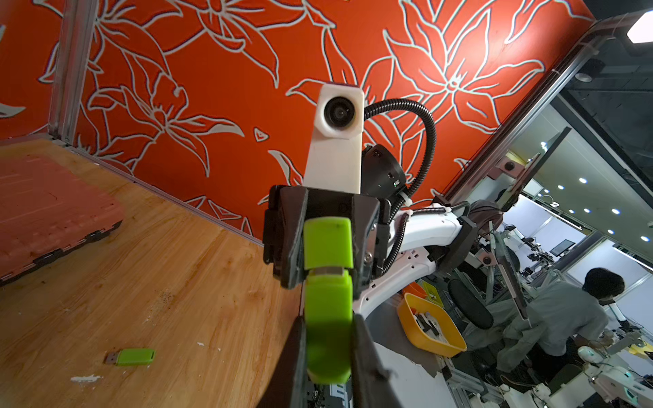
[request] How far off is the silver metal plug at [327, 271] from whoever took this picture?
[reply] 9.0 centimetres
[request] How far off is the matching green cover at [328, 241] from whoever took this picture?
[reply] 9.2 centimetres
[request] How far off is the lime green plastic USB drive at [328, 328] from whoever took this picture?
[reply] 8.6 centimetres
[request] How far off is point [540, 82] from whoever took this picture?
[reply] 60.3 centimetres
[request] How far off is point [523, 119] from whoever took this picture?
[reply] 61.5 centimetres
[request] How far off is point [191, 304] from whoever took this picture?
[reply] 44.5 centimetres
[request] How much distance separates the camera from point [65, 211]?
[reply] 38.7 centimetres
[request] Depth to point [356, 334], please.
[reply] 8.1 centimetres
